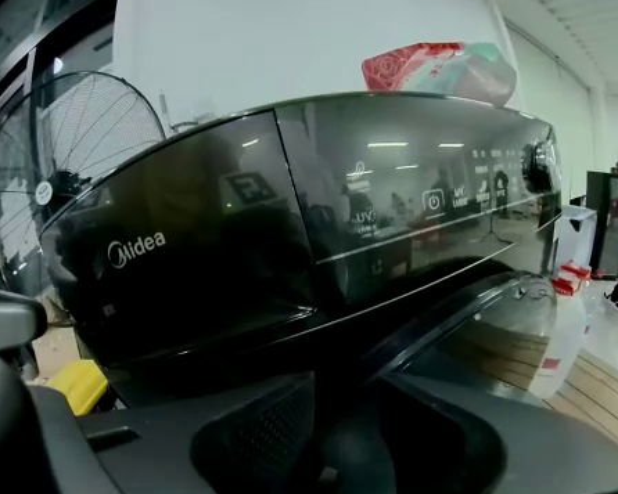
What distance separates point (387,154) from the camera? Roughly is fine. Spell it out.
twelve centimetres

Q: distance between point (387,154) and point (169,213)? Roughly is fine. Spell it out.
thirteen centimetres

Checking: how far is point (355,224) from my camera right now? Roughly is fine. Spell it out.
twelve centimetres

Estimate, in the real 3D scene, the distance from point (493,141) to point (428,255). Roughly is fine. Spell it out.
twelve centimetres

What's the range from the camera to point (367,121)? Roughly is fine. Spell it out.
eleven centimetres

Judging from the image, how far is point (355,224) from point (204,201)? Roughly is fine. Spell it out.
nine centimetres

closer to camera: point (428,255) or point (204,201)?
point (204,201)

